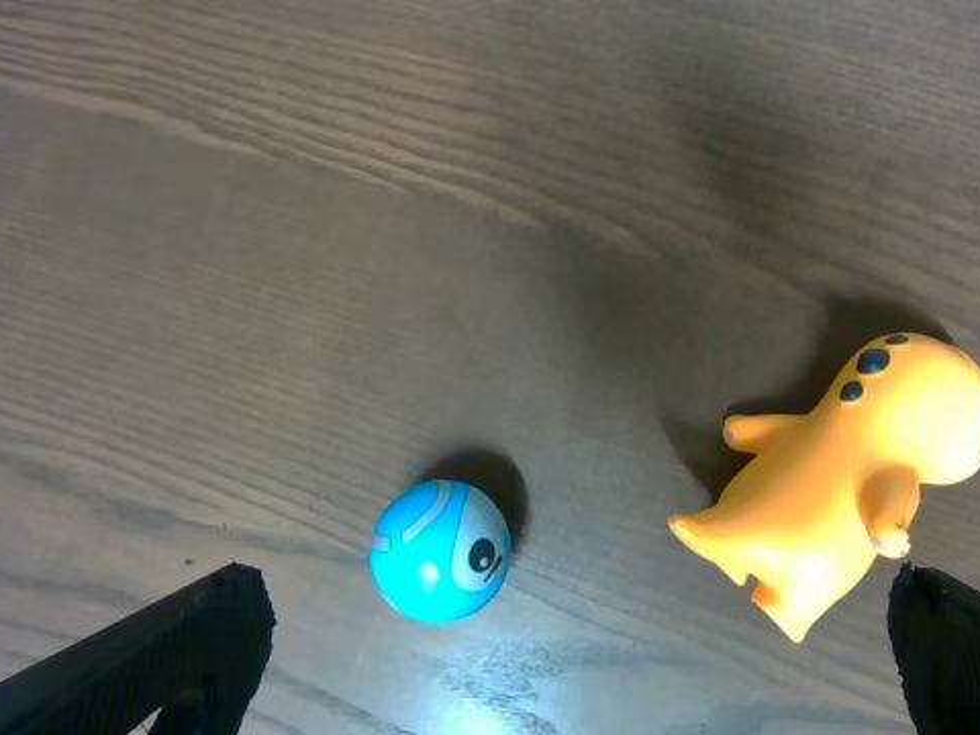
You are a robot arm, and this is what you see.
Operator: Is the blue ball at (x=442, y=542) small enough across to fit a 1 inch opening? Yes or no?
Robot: No
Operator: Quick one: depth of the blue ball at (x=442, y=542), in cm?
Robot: 26.1 centimeters
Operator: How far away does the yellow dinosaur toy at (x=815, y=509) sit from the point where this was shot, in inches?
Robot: 10.1 inches
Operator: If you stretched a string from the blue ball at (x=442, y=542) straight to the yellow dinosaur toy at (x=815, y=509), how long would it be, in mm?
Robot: 146 millimeters
